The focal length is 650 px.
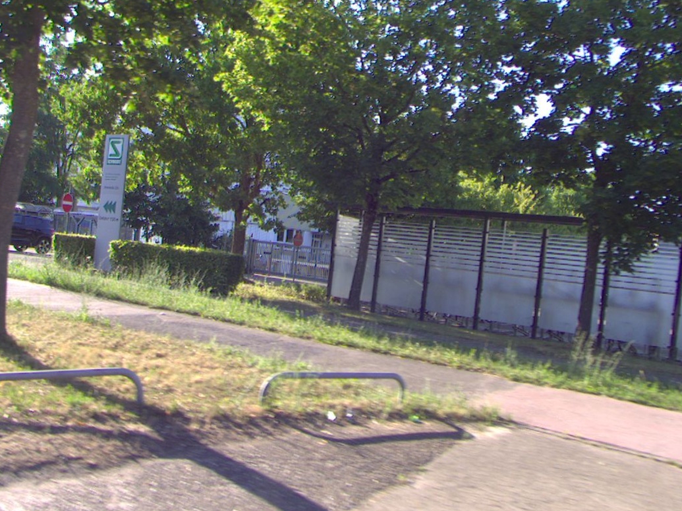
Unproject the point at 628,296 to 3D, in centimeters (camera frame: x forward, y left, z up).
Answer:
(1531, -661, -93)

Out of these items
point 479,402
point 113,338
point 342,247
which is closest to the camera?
point 479,402

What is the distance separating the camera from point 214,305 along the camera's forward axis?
43.9 ft

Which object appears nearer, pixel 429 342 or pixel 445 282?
pixel 429 342

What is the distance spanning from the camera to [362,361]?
29.2 feet

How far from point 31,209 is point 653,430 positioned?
139 ft

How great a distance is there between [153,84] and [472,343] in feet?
27.0

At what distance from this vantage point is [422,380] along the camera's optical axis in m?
8.16

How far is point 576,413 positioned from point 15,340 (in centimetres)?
633

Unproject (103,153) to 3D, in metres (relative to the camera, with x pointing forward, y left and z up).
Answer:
(21.08, 7.80, 3.22)

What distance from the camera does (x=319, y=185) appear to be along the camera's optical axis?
1564 cm

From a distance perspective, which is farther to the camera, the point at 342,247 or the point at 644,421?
the point at 342,247

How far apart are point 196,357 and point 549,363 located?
5.53 meters

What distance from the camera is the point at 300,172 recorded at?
1585cm

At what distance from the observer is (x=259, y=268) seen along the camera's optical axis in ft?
132

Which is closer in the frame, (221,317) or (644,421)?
(644,421)

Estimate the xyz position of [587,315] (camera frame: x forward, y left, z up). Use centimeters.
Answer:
(1375, -511, -120)

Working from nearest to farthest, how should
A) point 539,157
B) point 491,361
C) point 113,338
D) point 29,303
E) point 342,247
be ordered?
point 113,338, point 491,361, point 29,303, point 539,157, point 342,247

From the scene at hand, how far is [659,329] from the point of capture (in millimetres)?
14961

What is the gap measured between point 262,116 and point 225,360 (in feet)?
25.1

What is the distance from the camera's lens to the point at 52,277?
546 inches

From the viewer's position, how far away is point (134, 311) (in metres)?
11.4

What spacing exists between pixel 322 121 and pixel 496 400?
8385 mm
